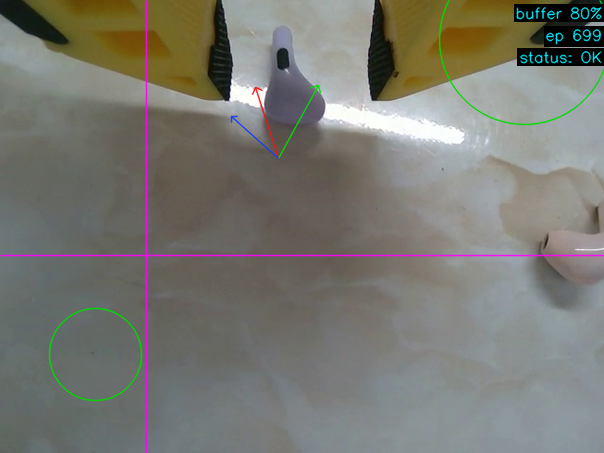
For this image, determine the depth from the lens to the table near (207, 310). 9.0 centimeters.
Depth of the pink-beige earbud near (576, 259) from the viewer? 9.5 centimeters.
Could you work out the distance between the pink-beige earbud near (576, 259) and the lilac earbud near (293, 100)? 8.6 centimeters.
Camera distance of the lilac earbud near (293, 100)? 10.5 centimeters.
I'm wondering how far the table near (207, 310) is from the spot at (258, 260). 1.8 centimeters.
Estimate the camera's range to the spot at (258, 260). 9.5 centimeters.
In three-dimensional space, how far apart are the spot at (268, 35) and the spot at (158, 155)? 5.1 centimeters.
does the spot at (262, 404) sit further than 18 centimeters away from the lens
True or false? False.
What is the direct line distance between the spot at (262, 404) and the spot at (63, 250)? 6.1 centimeters.
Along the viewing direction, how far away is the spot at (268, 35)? 11.3 centimeters.
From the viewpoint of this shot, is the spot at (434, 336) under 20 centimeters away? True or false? True.
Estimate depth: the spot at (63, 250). 9.0 centimeters.
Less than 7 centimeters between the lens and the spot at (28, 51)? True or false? False.
